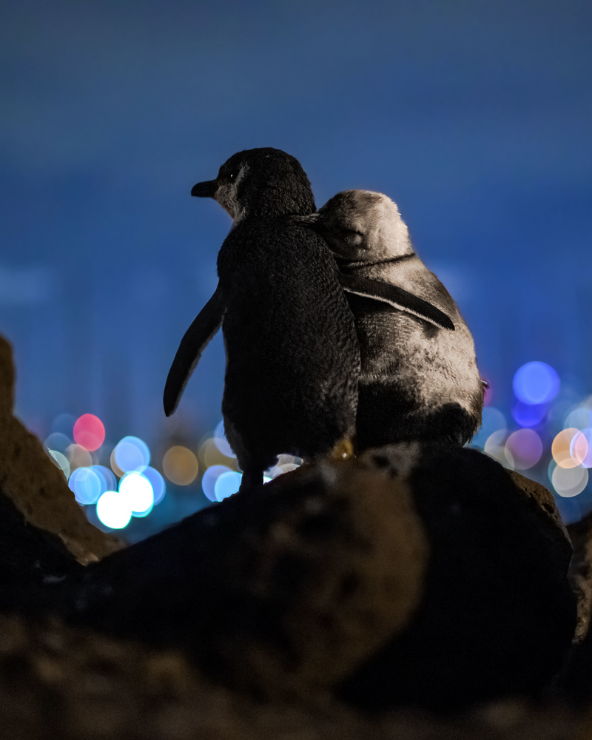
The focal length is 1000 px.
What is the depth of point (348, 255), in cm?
96.8
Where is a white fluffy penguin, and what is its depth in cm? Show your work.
Pixel: (402, 330)
Edge pixels: (351, 190), (439, 439)
Span in pixels = sqrt((439 - 351)**2 + (439 - 190)**2) = 264 px
True span ~ 25.0 cm
Depth = focal length * true span / span in pixels = 1000 * 25.0 / 264 = 94.7 cm
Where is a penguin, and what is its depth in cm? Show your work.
Pixel: (273, 319)
Edge pixels: (258, 150), (261, 482)
Span in pixels = sqrt((261 - 258)**2 + (482 - 150)**2) = 332 px
True span ~ 31.1 cm
Depth = focal length * true span / span in pixels = 1000 * 31.1 / 332 = 93.7 cm
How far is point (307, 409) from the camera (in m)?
0.92
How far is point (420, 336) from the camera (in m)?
0.94
